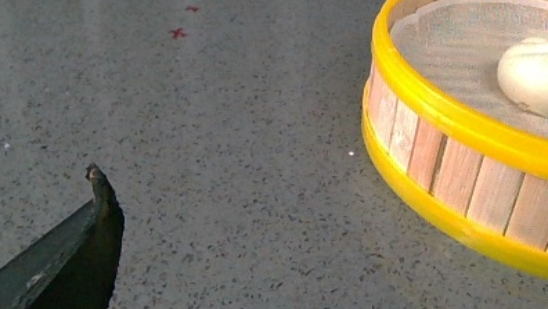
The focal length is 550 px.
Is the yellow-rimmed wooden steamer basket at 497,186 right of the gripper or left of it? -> right
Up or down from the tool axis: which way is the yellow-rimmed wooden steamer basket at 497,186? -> down
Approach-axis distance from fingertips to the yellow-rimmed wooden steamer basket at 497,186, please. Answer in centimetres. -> 10.4
